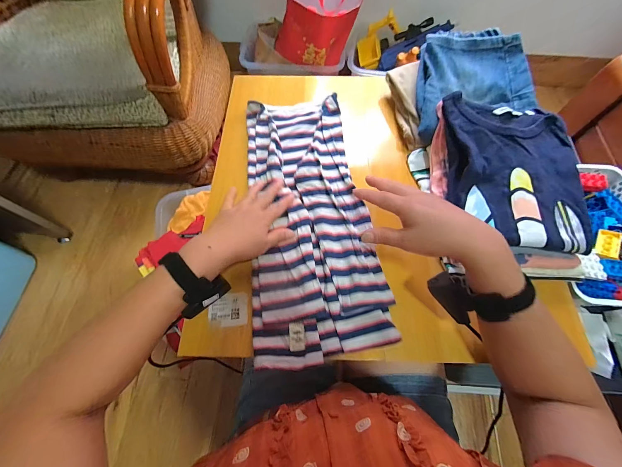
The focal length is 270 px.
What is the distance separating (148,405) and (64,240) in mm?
681

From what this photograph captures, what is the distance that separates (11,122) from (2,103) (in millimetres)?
55

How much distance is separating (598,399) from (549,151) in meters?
0.357

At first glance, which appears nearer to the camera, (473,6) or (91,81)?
(91,81)

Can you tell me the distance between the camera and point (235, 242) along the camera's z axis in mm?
363

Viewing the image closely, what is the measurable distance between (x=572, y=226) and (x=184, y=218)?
0.828 meters

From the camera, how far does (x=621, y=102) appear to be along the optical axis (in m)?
0.653

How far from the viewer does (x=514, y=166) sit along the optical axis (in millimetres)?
411

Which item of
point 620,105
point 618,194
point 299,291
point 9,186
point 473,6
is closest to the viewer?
point 299,291

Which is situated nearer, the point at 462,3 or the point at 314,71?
the point at 314,71

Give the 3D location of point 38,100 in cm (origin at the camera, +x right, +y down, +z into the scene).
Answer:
(-72.8, -35.6, 70.9)

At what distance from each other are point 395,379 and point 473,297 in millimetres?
219

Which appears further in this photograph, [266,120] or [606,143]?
[606,143]

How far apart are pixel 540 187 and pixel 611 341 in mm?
416

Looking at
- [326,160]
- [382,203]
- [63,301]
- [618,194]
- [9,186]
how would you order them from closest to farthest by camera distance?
[382,203], [326,160], [618,194], [63,301], [9,186]

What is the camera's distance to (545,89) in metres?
1.389

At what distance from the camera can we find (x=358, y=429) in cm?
26.1

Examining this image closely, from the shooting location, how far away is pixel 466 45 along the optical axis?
1.702 ft

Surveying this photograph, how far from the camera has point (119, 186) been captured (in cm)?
107.9

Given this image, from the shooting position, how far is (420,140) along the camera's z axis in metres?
0.506

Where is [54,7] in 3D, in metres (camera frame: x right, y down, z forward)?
(-0.816, -0.718, 0.845)

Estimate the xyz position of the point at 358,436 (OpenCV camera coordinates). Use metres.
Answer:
(0.045, 0.193, 0.252)

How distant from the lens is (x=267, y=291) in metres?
0.408
